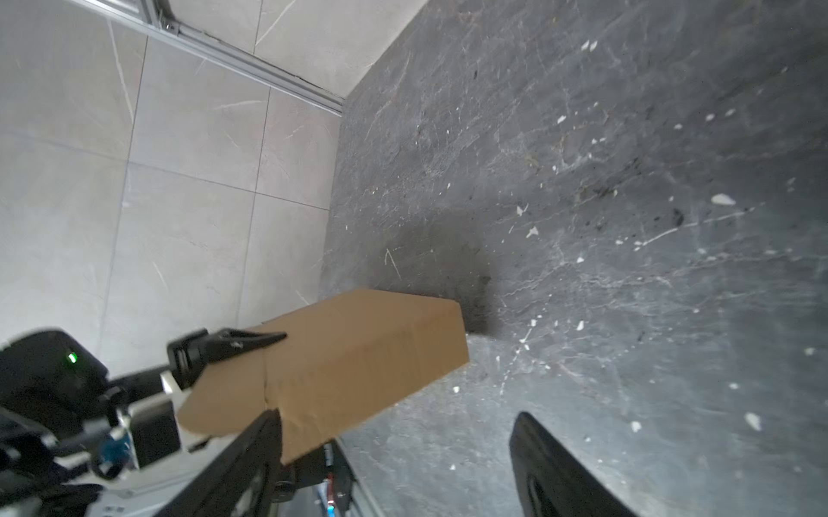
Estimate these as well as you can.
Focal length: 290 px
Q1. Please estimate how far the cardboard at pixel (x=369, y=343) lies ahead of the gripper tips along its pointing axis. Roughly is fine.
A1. 10 centimeters

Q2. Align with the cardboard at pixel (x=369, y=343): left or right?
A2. Left

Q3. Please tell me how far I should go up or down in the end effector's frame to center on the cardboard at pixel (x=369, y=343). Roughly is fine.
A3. Down 6 centimeters

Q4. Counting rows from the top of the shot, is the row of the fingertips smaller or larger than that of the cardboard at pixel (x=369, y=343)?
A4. Larger

